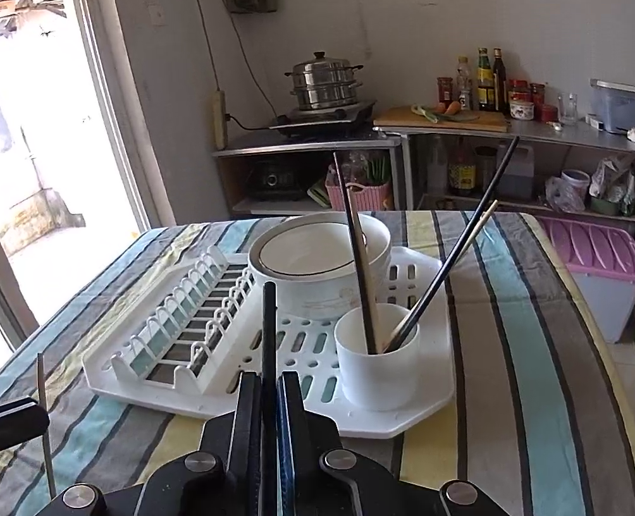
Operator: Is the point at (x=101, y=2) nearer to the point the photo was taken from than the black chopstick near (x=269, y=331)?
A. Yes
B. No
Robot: B. No
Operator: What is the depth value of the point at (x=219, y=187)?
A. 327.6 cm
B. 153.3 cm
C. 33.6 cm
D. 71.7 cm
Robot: B. 153.3 cm
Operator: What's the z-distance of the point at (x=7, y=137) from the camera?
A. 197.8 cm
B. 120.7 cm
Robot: A. 197.8 cm
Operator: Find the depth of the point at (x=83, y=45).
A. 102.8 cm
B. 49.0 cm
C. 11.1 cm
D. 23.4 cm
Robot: A. 102.8 cm
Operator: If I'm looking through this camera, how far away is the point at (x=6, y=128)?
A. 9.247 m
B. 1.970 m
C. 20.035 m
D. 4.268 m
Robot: B. 1.970 m
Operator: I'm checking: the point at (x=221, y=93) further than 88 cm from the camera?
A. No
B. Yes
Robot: B. Yes
